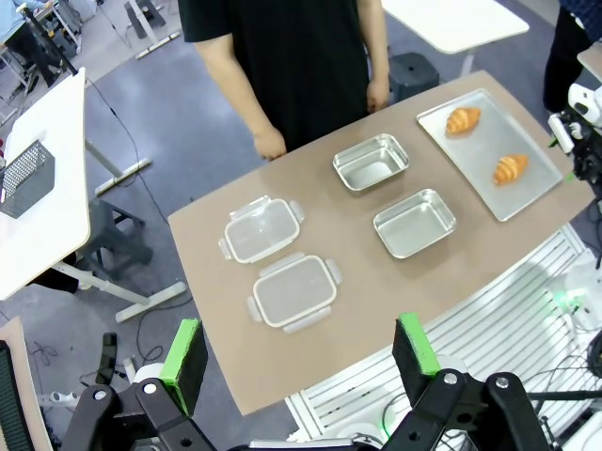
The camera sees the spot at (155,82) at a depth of 263.3 cm.
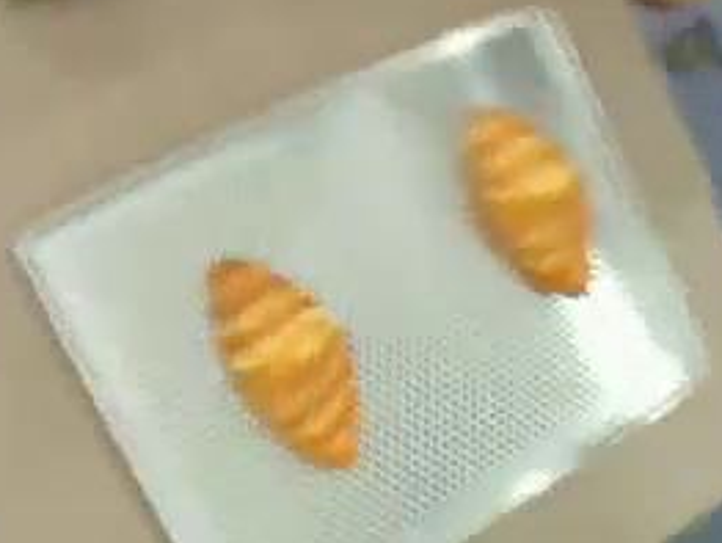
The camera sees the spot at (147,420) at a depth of 59.9 cm.
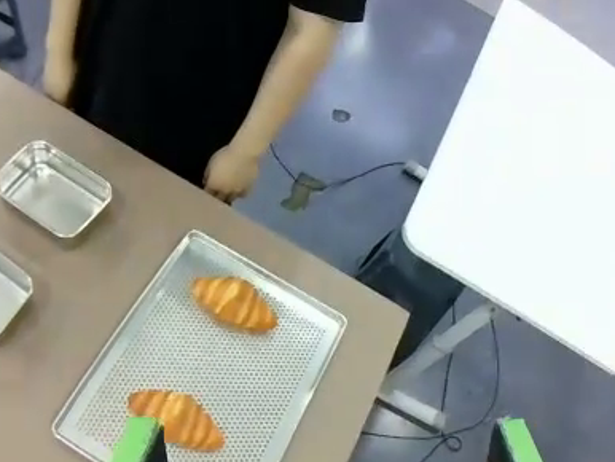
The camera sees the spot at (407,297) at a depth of 165.7 cm.
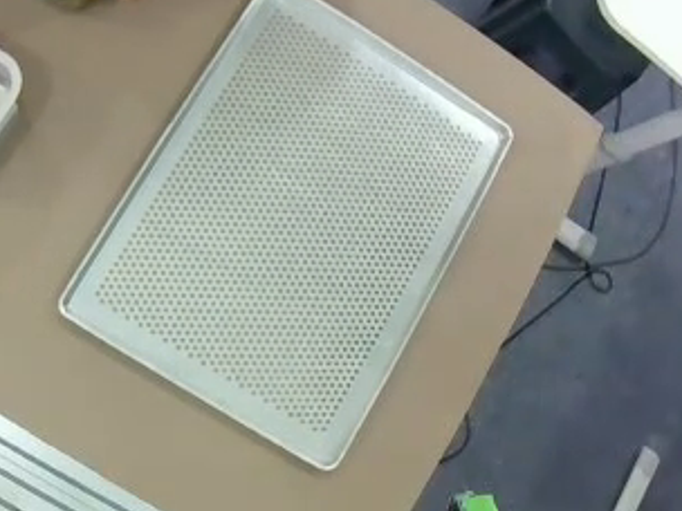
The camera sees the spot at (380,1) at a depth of 84.2 cm.
